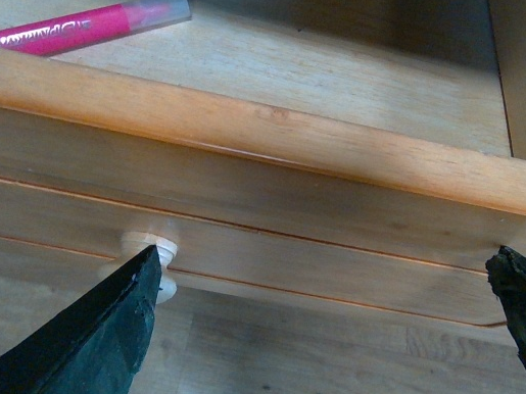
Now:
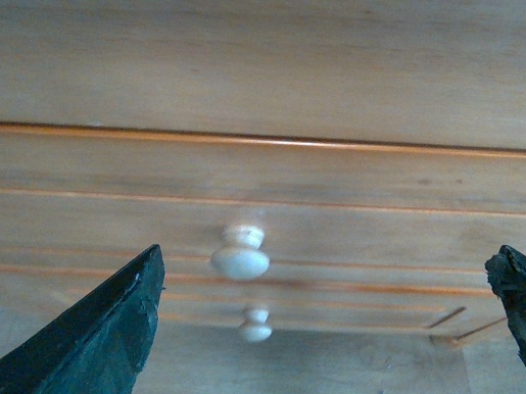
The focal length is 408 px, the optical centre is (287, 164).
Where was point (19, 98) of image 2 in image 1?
out of view
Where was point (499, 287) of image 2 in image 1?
on the gripper
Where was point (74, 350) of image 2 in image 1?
on the gripper
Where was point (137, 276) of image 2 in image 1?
on the gripper
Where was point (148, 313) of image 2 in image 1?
on the gripper
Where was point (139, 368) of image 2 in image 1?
on the gripper
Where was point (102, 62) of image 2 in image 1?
out of view
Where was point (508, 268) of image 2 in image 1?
on the gripper
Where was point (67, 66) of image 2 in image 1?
out of view
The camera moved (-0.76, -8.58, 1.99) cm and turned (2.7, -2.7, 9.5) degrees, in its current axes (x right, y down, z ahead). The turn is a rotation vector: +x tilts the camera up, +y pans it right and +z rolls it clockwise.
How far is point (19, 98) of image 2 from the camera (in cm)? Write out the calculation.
In image 1: out of view, so can't triangulate
Depth by eye ~ 10.8 cm
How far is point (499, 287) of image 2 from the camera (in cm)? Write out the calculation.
In image 1: it moves with the camera, so can't triangulate
Depth by eye ~ 9.7 cm
